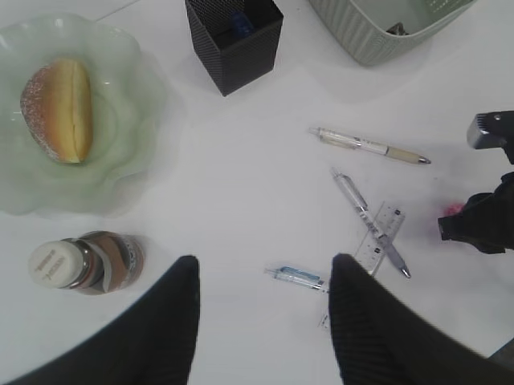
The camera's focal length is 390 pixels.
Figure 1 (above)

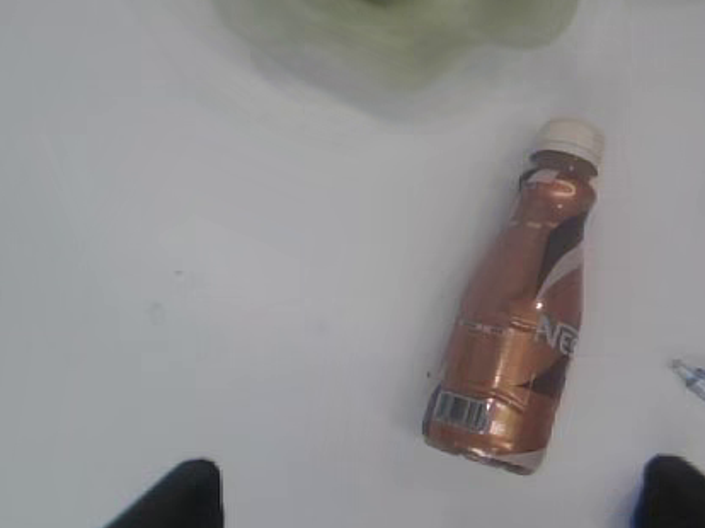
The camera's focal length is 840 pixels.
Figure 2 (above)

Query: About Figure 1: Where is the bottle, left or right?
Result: left
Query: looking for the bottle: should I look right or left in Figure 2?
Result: right
